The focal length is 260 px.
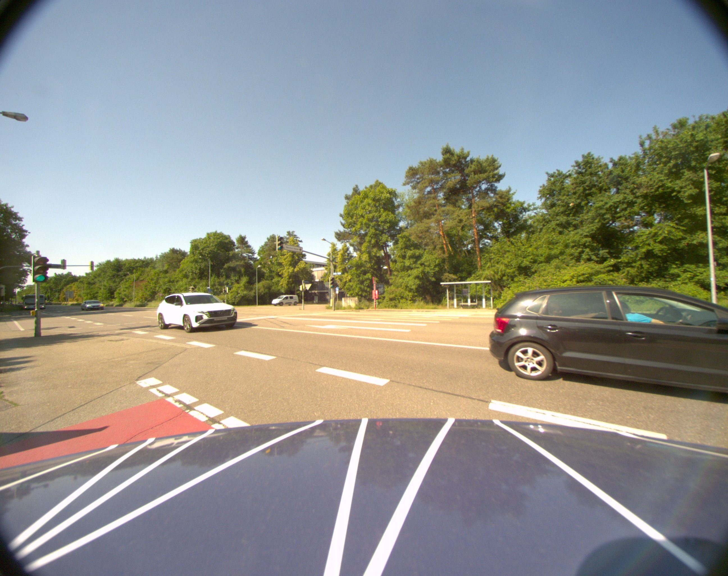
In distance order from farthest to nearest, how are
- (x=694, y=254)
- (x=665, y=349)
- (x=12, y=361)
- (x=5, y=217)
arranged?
(x=5, y=217) > (x=694, y=254) > (x=12, y=361) > (x=665, y=349)

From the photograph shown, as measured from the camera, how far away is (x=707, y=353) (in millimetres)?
2883

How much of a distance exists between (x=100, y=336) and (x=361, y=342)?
12.2 meters

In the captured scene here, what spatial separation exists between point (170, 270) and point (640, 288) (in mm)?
80910

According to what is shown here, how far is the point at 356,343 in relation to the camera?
7.71 meters

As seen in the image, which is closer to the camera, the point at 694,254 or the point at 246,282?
the point at 694,254

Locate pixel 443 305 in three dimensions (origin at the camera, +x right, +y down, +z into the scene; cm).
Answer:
(819, 149, 2695)

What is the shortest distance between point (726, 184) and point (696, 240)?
4097 mm

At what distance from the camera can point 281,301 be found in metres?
42.8

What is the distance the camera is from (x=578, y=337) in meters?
3.47

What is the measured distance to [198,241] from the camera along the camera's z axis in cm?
5369

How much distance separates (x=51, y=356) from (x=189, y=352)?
4010 mm

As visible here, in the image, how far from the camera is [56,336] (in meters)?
11.6

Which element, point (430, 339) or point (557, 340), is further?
point (430, 339)

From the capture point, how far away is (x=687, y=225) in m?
18.3

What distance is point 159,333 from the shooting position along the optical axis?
11.4 meters

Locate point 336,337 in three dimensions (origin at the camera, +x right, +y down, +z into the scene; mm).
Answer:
(-1017, 1610, 8914)

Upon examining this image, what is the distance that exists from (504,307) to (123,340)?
43.3 feet

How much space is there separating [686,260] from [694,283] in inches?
72.0

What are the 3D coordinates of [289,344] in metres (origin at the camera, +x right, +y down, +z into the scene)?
(-2.33, 1.66, 7.87)

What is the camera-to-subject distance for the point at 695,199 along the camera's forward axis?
19460 millimetres

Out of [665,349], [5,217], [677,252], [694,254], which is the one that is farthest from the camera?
[5,217]

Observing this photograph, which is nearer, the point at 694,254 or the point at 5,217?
the point at 694,254
